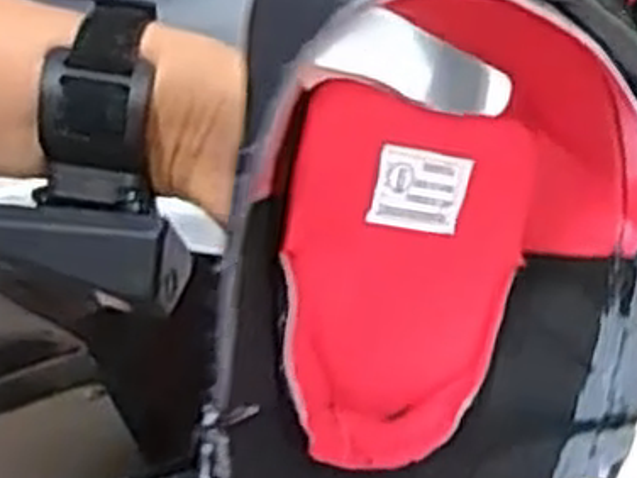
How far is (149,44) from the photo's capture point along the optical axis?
414mm

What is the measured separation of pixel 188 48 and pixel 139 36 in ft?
0.05

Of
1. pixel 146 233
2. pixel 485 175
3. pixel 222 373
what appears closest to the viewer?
pixel 222 373

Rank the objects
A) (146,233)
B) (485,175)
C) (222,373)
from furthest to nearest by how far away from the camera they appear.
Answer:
1. (146,233)
2. (485,175)
3. (222,373)

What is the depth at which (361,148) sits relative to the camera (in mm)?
346

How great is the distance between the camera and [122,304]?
421mm

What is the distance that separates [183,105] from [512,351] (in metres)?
0.14

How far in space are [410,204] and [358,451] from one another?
0.08 meters

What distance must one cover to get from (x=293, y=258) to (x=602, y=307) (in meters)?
0.12

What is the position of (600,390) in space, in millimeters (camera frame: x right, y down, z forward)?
(97, 52, 390)

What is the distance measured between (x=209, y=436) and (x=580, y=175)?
16.9 centimetres

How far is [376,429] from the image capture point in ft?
1.21

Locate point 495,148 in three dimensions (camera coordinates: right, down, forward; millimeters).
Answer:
(57, -29, 371)

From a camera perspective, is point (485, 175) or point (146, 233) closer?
point (485, 175)

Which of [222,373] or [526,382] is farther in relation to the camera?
[526,382]

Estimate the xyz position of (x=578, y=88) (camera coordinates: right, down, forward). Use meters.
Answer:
(0.087, -0.051, 0.385)

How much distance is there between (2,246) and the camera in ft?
1.39

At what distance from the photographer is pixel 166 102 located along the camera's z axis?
0.41 metres

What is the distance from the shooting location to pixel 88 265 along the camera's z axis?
41.7 cm

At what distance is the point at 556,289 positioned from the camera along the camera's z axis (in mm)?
405

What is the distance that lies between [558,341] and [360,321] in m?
0.08

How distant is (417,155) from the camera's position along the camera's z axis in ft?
1.16
